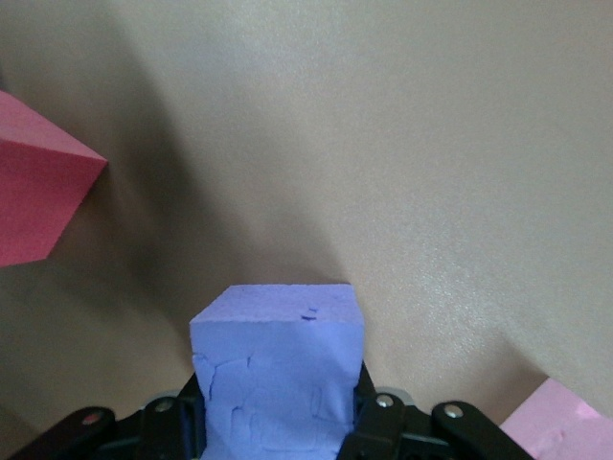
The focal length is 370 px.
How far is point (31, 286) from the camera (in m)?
0.185
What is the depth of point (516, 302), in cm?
17.6
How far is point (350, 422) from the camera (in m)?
0.121
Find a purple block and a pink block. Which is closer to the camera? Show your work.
Purple block: at (278, 347), depth ~ 12.0 cm
Pink block: at (50, 172), depth ~ 14.9 cm
Comparison: 12.0 < 14.9
Closer: purple block
